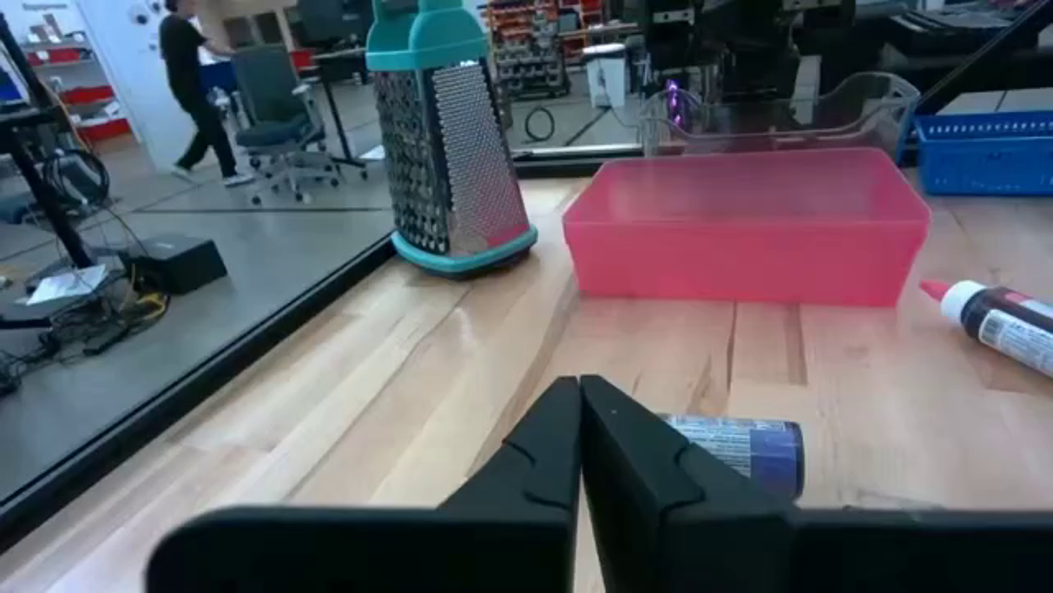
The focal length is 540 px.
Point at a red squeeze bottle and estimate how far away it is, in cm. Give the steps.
Position in the image: (1004, 318)
Endpoints: (981, 341), (1005, 289)
Size in the image = sqrt((1005 - 981)^2 + (341 - 289)^2) = 57 px
Real size ≈ 3.3 cm
Depth = focal length * real size / size in the image = 540 * 3.3 / 57 = 31.3 cm
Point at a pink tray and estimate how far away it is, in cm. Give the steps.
Position in the image: (777, 228)
Endpoints: (565, 216), (926, 229)
Size in the image = sqrt((926 - 565)^2 + (229 - 216)^2) = 361 px
Real size ≈ 24.4 cm
Depth = focal length * real size / size in the image = 540 * 24.4 / 361 = 36.5 cm
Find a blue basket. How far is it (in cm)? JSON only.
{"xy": [989, 149], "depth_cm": 47.4}
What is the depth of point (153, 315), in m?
2.75
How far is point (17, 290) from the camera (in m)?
3.12
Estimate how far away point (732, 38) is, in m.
0.47
